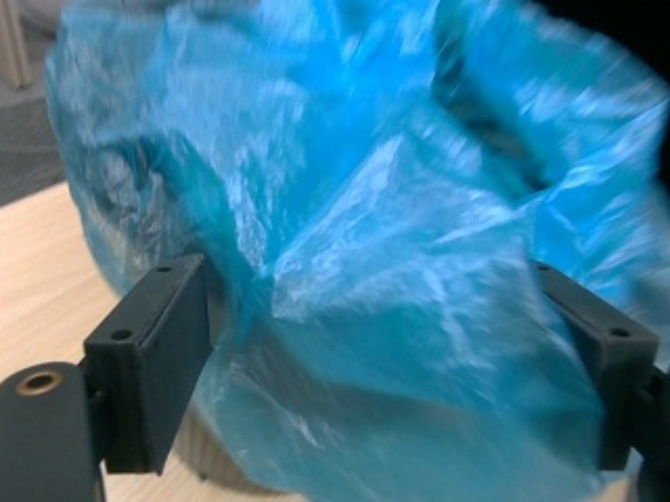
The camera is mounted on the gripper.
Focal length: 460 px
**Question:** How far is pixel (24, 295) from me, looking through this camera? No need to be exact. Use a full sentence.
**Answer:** Pixel (24, 295) is at a depth of 368 mm.

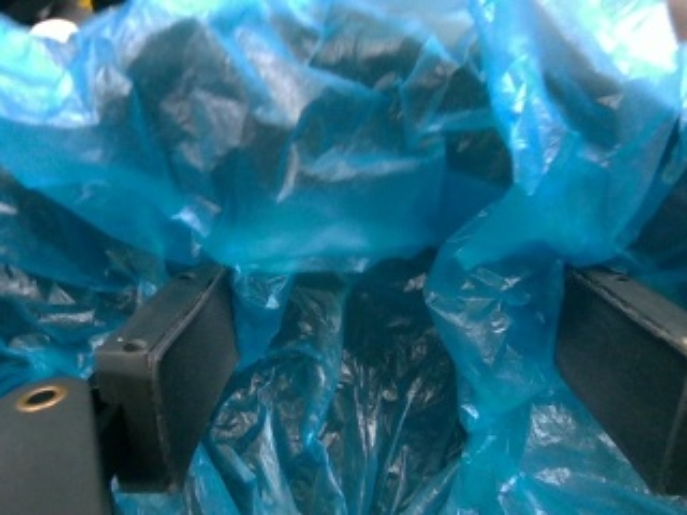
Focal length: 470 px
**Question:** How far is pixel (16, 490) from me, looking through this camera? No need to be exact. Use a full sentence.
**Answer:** Pixel (16, 490) is at a depth of 49 mm.

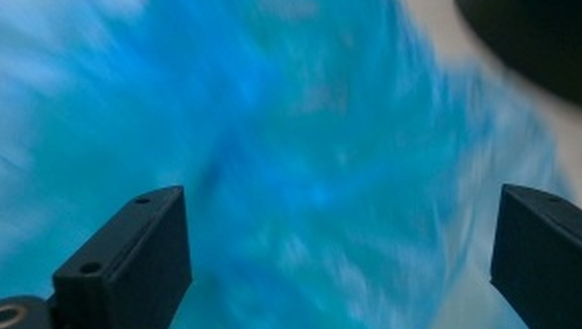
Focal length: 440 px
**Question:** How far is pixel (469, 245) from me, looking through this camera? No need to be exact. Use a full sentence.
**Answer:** Pixel (469, 245) is at a depth of 210 mm.

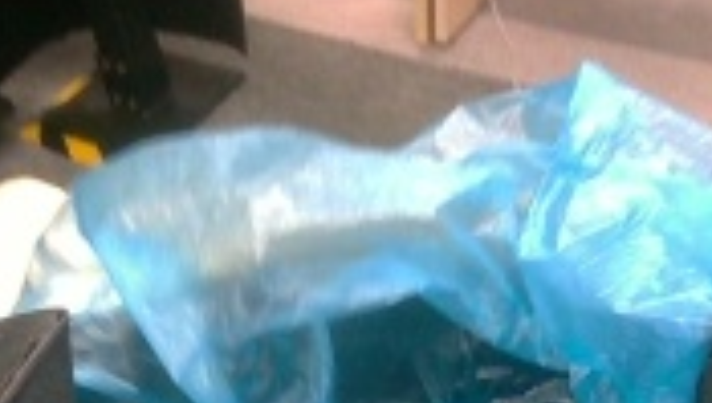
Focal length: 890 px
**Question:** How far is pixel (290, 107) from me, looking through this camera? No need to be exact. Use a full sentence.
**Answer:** Pixel (290, 107) is at a depth of 1690 mm.

